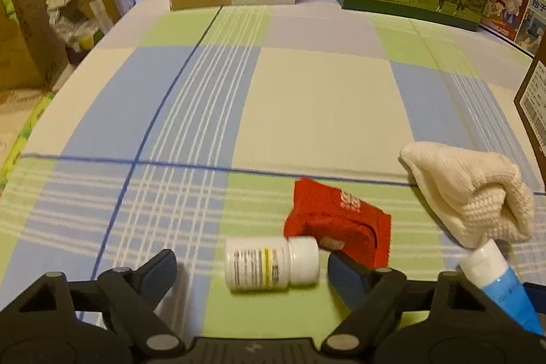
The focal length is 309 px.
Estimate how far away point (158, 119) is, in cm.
24.9
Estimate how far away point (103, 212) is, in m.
0.194
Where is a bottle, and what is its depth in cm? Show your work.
Pixel: (270, 264)
Opposite edges: (223, 264), (320, 263)
Apparent size = √((320 − 223)² + (264 − 263)²) = 97 px
Real size ≈ 5.0 cm
Depth = focal length × real size ÷ apparent size = 309 × 5.0 ÷ 97 = 15.9 cm
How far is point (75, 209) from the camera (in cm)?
19.5
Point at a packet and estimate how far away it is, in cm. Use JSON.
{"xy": [338, 225], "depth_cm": 16.6}
